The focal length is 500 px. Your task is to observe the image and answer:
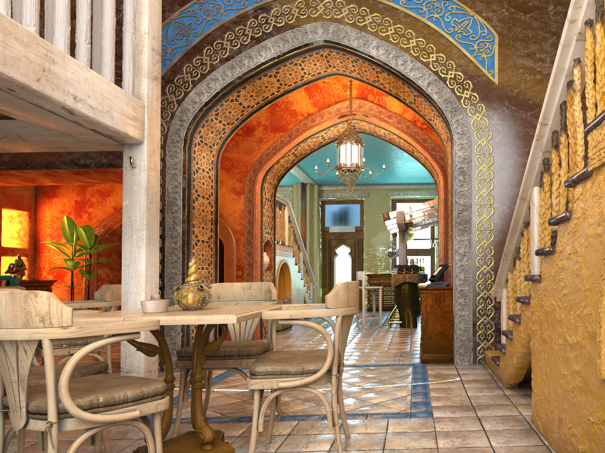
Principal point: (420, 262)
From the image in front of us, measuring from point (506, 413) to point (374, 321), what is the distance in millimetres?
8264

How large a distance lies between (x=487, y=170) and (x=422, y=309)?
6.79 feet

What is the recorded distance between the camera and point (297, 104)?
9875 mm

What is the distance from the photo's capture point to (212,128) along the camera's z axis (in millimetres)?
7255

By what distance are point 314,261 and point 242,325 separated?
517 inches

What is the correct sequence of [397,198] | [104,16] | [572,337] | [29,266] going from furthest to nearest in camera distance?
[397,198] > [29,266] > [104,16] > [572,337]

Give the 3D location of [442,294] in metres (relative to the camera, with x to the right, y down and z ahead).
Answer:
(0.27, 0.43, 6.85)

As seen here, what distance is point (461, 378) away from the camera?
582 cm

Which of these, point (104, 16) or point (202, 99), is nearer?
point (104, 16)

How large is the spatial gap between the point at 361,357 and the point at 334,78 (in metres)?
5.44

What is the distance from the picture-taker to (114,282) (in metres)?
10.4

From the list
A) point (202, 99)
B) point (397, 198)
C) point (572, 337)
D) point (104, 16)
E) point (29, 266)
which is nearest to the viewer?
point (572, 337)

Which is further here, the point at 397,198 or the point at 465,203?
the point at 397,198

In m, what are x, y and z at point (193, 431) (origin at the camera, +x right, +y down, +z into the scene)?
(-1.61, 1.20, 3.56)

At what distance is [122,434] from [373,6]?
5871mm

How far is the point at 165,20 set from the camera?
6.77m

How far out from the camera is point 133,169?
15.2ft

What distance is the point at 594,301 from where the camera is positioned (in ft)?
8.57

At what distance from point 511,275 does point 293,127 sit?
6.50m

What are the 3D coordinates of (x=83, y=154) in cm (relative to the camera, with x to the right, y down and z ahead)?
(-458, -145, 674)

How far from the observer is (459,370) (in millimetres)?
6308

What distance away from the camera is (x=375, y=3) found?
685 centimetres

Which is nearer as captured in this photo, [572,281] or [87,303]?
[572,281]
